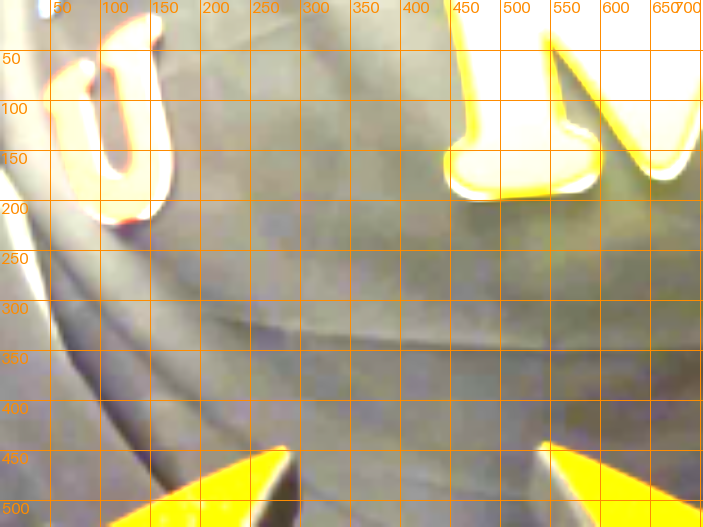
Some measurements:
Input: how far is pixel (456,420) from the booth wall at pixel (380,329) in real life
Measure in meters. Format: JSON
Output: {"result_m": 0.157}
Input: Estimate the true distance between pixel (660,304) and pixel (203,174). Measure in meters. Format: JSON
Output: {"result_m": 0.499}
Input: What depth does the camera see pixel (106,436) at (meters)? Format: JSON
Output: {"result_m": 0.809}
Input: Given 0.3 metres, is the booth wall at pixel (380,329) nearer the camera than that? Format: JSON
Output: {"result": false}
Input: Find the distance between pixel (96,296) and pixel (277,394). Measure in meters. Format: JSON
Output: {"result_m": 0.390}
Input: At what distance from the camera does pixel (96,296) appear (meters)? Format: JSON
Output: {"result_m": 0.724}
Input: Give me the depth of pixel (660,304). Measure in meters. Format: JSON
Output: {"result_m": 0.329}
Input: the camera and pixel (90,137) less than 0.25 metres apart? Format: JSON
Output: {"result": false}
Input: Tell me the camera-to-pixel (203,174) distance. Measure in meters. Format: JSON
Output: {"result_m": 0.510}
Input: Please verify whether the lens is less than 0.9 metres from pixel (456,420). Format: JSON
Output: {"result": true}
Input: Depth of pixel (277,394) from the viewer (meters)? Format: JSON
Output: {"result_m": 0.629}
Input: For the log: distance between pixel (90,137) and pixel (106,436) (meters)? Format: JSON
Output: {"result_m": 0.674}
